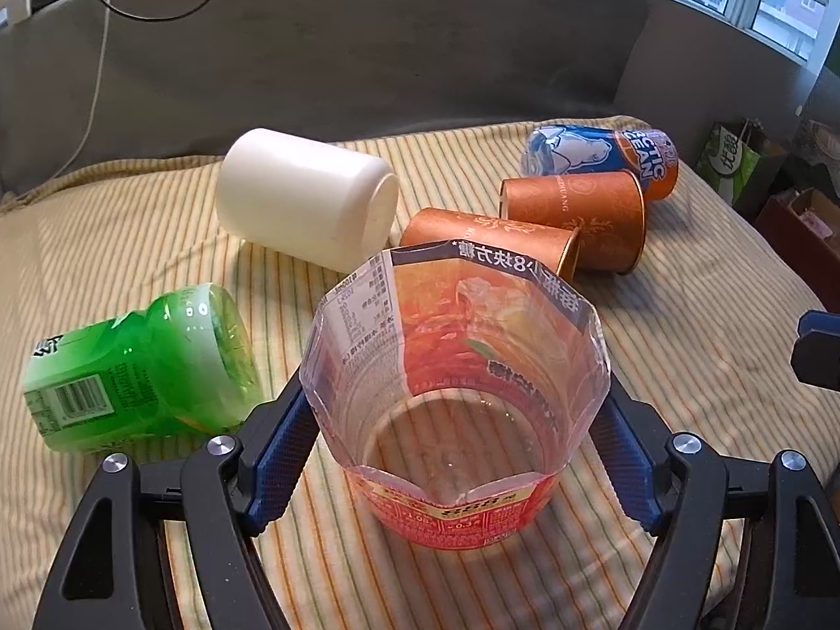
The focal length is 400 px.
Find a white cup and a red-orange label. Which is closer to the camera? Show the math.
White cup: at (305, 198), depth ≈ 19.5 cm
Red-orange label: at (445, 329), depth ≈ 12.9 cm
Depths: 12.9 < 19.5
Answer: red-orange label
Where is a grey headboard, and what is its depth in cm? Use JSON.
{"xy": [330, 39], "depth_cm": 32.5}
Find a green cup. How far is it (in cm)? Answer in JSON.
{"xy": [134, 371], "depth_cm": 11.6}
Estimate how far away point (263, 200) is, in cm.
19.8
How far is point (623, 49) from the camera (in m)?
0.441
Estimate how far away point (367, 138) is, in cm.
39.7
